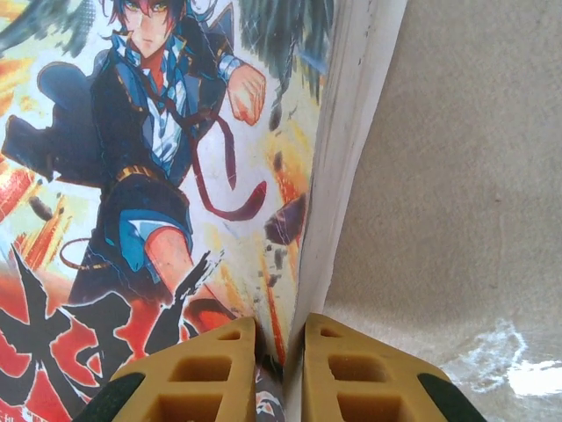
- Quick one: depth of the point at (161, 90), in mm? Return JSON.
- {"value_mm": 87}
- please estimate depth for the point at (261, 345)
(Unit: mm) Return JSON.
- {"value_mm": 88}
- Give me the depth of the point at (351, 260). (Unit: mm) Return JSON.
- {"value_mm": 98}
- Compute the norm of the vector from the point at (161, 90) to the point at (494, 125). (Unit: mm) Return JSON.
- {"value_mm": 82}
- Camera-to-point at (143, 236) range, in mm? Return JSON.
- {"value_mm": 98}
- Find the real distance, not the image one, between the point at (261, 345) and the point at (223, 333). (Unit: mm) Return JSON.
- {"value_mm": 12}
- Tell me how far it is between the point at (143, 236) and the point at (351, 260). (Unit: mm) Return JSON.
- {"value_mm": 60}
